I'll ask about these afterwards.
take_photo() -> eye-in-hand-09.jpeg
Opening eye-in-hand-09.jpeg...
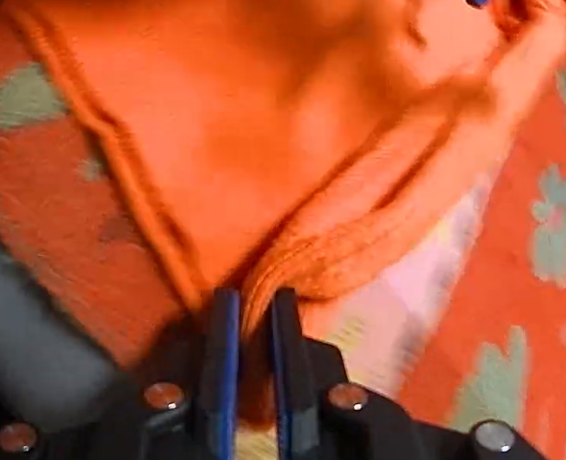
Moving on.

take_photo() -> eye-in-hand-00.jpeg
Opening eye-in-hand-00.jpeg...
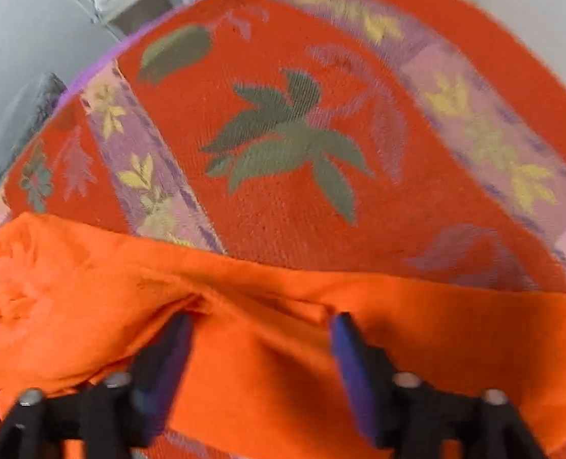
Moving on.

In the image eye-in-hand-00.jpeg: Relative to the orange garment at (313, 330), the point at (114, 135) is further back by 6.1 cm.
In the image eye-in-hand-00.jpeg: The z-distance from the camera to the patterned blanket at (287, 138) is 14.5 cm.
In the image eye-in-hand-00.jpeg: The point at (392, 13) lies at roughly 15.8 cm from the camera.
